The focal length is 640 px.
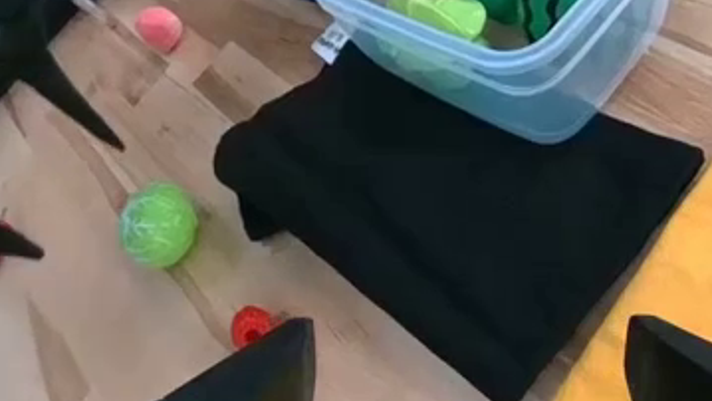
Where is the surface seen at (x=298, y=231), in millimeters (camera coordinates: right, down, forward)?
(-30, 17, 356)

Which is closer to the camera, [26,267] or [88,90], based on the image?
[26,267]

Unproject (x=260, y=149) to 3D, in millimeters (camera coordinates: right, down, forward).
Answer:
(-54, -29, 382)

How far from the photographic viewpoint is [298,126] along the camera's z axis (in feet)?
1.249

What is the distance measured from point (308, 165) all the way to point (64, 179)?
0.852ft

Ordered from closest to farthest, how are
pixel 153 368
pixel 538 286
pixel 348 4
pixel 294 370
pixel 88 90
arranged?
1. pixel 294 370
2. pixel 538 286
3. pixel 348 4
4. pixel 153 368
5. pixel 88 90

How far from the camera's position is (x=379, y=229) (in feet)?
1.079

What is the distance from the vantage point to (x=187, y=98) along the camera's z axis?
0.495 meters

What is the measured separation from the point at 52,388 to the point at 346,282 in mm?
221

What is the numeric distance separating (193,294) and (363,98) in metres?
0.158

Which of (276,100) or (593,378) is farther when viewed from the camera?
(276,100)

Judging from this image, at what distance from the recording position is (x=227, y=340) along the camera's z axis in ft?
1.219

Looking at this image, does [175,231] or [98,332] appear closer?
[175,231]

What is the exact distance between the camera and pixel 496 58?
9.69 inches

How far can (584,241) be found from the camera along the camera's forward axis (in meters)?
0.278

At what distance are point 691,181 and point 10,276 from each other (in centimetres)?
47.6

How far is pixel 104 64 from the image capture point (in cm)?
57.8

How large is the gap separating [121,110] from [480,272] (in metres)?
0.357

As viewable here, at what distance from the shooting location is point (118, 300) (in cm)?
43.3

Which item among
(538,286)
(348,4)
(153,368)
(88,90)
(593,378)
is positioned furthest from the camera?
(88,90)

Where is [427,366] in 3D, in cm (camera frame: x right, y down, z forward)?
(3.5, 7.9, 30.1)

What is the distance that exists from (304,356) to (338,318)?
246mm

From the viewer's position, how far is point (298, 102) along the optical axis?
15.55 inches
